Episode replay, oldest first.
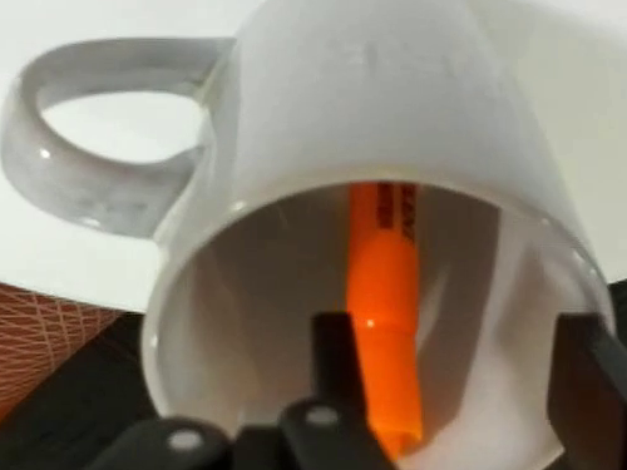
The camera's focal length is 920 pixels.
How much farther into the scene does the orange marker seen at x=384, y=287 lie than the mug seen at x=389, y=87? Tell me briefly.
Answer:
by 35 millimeters
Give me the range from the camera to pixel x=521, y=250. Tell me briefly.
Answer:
Its depth is about 203 millimeters.
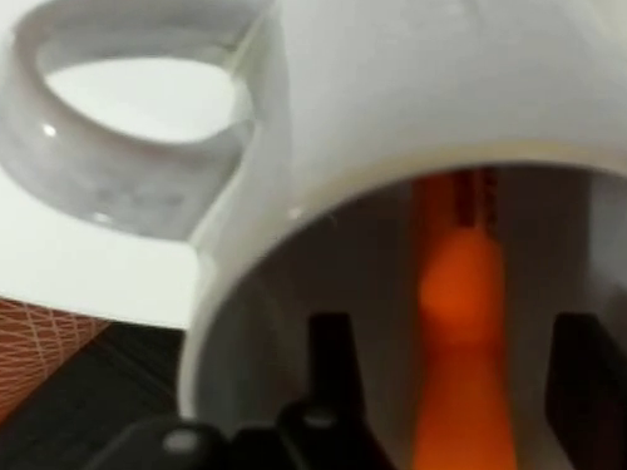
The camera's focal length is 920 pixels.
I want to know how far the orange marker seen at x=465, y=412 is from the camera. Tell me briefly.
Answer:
165 millimeters.
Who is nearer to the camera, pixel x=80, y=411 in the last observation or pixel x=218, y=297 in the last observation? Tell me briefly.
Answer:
Pixel x=218, y=297 in the last observation is closer to the camera.
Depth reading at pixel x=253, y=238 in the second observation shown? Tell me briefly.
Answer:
Roughly 121 millimeters.
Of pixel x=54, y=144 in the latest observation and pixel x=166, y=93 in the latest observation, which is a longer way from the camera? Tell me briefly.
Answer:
That's pixel x=166, y=93 in the latest observation.
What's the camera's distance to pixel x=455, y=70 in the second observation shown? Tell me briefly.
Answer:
Around 130 millimeters.
